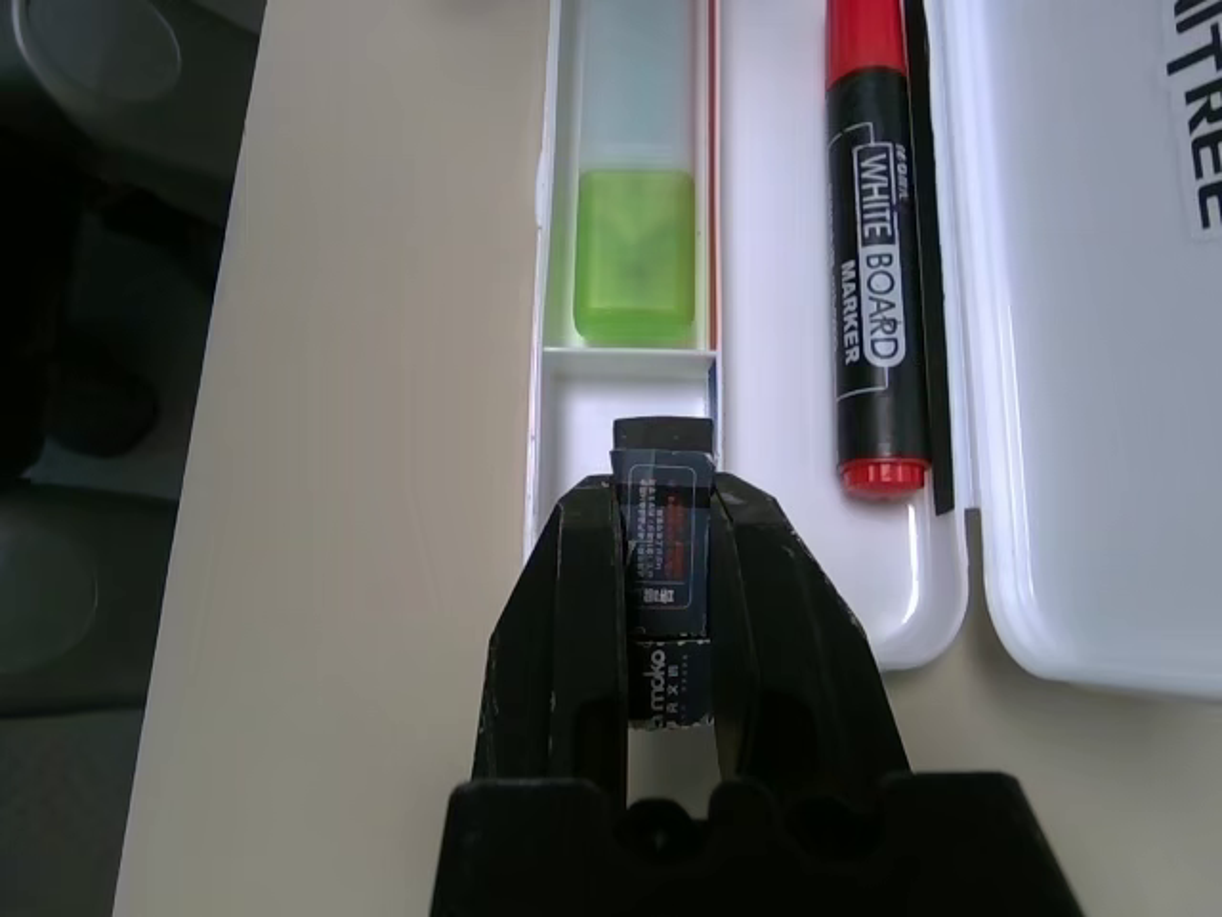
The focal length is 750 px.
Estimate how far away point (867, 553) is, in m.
0.15
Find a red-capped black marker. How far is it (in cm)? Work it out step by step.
Pixel: (875, 258)
Opposite edges: (830, 250), (918, 247)
Span in pixels = √((918 - 830)² + (250 - 247)²) = 88 px
Real span ≈ 1.8 cm
Depth = focal length × real span / span in pixels = 750 × 1.8 / 88 = 15.3 cm
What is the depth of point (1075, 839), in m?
0.15
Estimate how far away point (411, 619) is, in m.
0.15
